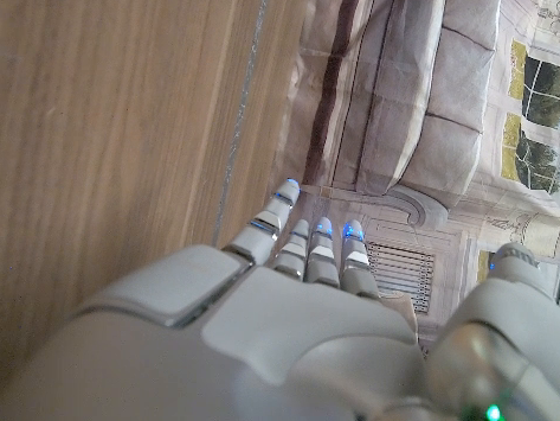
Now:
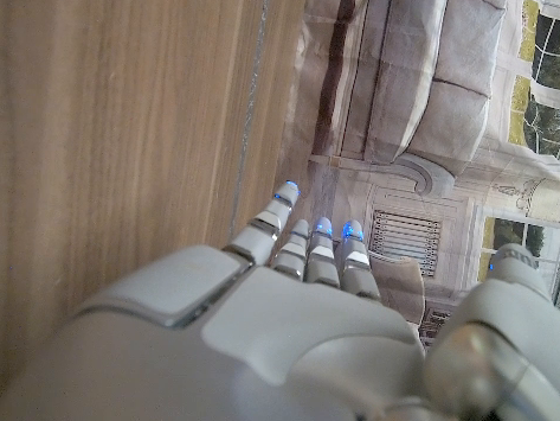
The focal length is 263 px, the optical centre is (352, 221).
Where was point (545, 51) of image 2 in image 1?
[533, 90]
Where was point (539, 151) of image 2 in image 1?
[531, 186]
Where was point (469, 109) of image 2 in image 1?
[462, 144]
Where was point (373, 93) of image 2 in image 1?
[366, 125]
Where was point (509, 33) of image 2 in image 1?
[499, 73]
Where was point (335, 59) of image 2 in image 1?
[328, 92]
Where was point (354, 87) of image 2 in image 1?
[347, 118]
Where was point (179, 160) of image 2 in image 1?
[143, 200]
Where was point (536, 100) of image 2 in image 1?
[527, 136]
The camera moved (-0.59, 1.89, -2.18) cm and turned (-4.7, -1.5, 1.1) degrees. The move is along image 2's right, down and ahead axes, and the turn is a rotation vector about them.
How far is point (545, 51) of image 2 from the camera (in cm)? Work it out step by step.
Match in image 1: (533, 90)
Lens distortion: small, but non-square pixels can throw off triangulation
Depth ≈ 68.6 cm
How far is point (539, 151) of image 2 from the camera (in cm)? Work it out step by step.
Match in image 1: (531, 186)
Lens distortion: small
Corrected for the turn = (531, 186) rotated by (4.7, 1.5, -1.1) degrees = (543, 159)
Disparity in y = 159 - 151 = 8 px, too small to triangulate
Depth ≈ 68.0 cm
